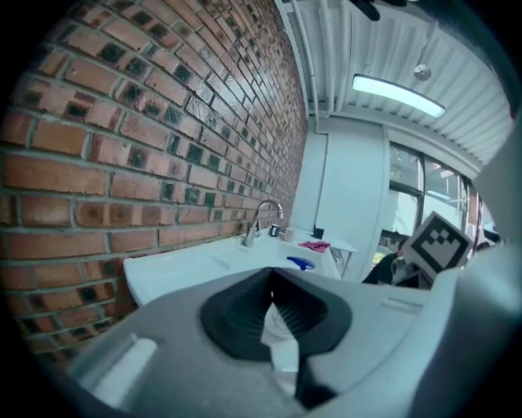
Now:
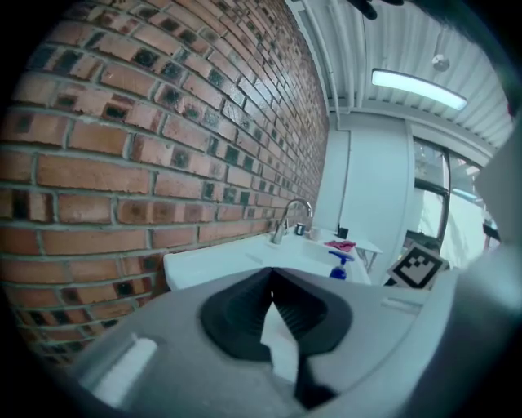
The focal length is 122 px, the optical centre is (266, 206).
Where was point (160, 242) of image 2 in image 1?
[119, 246]
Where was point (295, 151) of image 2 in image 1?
[269, 151]
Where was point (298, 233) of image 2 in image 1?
[273, 234]
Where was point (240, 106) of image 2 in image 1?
[206, 103]
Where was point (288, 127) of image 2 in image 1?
[261, 127]
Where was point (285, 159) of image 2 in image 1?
[258, 159]
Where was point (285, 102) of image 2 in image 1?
[259, 101]
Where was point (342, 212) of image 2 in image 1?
[318, 213]
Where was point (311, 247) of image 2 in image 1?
[285, 249]
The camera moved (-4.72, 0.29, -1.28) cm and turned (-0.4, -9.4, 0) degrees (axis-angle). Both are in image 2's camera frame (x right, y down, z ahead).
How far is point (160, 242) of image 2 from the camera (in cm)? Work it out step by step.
Same point in image 1: (119, 246)
Lens distortion: too large to triangulate
Estimated depth: about 22.4 cm
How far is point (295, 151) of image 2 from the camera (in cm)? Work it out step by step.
Same point in image 1: (269, 151)
Lens distortion: small
Corrected for the turn = (269, 151) rotated by (0.4, 9.4, 0) degrees = (289, 149)
Parallax in x = 289 - 295 = -6 px, too small to triangulate
Estimated depth: about 73.6 cm
